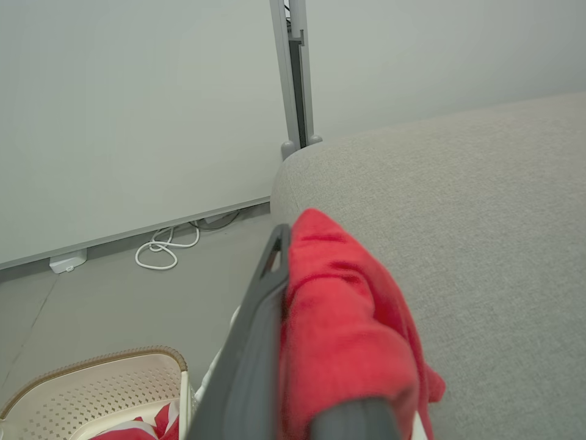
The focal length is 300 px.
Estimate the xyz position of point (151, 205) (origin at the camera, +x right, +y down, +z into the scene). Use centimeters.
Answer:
(-39.2, -4.1, 82.7)

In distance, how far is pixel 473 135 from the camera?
453 mm

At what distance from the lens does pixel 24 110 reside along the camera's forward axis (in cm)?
61.9

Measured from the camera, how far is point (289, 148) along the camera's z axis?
2.702 ft

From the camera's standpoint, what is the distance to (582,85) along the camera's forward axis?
3.072ft

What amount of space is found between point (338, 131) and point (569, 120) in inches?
19.89

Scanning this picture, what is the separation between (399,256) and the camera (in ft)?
0.961

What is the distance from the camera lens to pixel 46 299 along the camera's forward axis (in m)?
0.796

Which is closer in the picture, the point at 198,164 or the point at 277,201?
the point at 277,201

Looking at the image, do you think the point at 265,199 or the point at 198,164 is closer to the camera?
the point at 198,164

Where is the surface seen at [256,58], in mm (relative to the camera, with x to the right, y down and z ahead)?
(-84, -369, 676)

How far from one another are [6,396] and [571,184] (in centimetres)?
103.9

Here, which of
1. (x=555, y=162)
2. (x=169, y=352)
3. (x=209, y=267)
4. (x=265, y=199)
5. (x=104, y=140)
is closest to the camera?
(x=555, y=162)

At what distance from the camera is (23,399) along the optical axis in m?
0.436

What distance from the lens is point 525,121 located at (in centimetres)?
47.2

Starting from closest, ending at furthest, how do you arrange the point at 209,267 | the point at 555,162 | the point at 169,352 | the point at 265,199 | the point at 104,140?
the point at 555,162, the point at 169,352, the point at 104,140, the point at 209,267, the point at 265,199

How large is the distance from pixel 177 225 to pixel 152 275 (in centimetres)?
20.9

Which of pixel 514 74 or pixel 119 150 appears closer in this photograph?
pixel 119 150

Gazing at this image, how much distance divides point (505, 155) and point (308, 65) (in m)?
0.494

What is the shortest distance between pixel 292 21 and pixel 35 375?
951 mm

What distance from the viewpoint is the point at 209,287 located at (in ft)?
2.513

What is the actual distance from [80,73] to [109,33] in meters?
0.105

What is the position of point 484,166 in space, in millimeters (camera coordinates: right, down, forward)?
(247, -69, 378)
